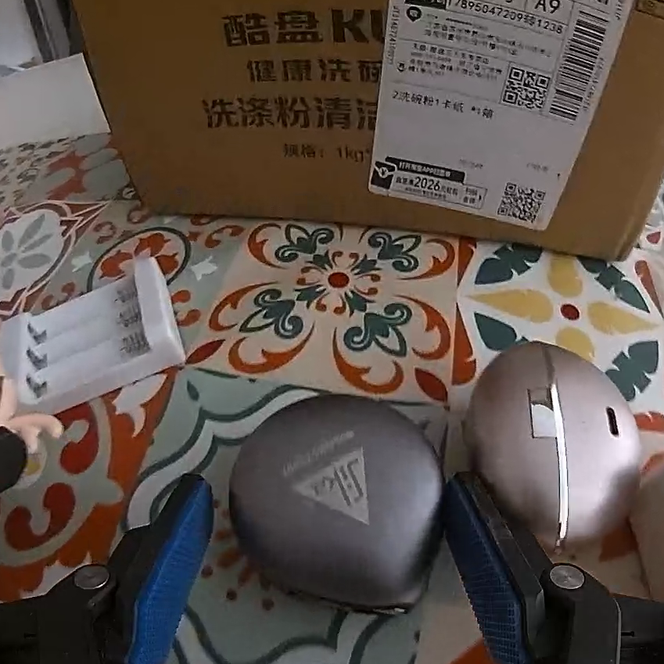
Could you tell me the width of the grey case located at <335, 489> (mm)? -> 50
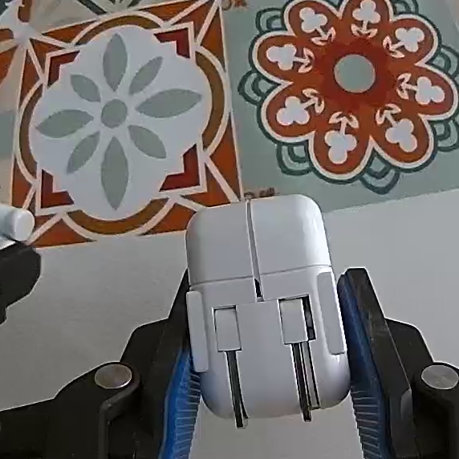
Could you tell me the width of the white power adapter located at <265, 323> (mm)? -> 28
